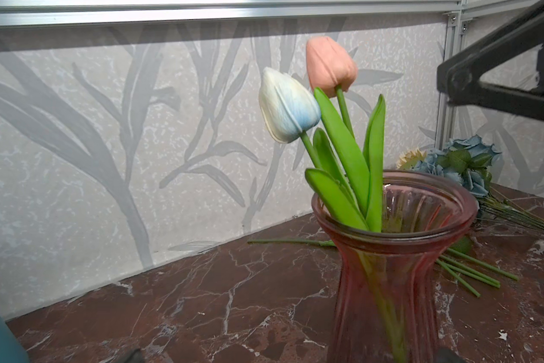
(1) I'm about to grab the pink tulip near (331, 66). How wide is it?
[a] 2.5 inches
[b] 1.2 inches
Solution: [b]
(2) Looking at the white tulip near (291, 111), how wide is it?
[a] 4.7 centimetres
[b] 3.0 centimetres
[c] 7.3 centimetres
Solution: [b]
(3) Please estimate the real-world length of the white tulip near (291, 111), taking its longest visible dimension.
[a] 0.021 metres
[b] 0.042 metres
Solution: [b]
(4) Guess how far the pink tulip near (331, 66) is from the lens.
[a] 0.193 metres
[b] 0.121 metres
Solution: [a]
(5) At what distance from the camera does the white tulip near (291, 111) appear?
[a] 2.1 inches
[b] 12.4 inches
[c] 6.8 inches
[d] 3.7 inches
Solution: [c]
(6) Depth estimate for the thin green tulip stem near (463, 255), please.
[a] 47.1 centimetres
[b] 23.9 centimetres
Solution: [a]
